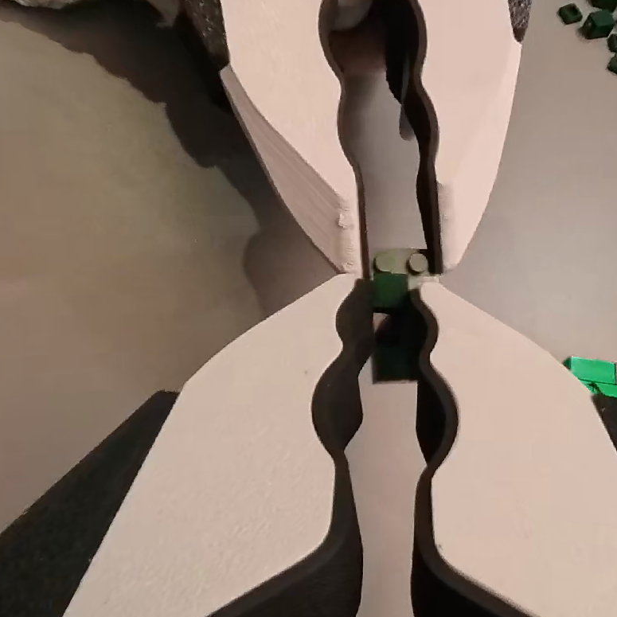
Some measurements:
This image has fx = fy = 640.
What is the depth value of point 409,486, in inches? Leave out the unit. 7.9
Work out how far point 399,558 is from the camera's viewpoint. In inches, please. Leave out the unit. 7.5
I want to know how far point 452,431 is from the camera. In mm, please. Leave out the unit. 86
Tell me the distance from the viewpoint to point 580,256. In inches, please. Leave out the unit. 9.2
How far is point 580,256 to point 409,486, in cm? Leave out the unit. 11.0
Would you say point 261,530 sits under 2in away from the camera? No
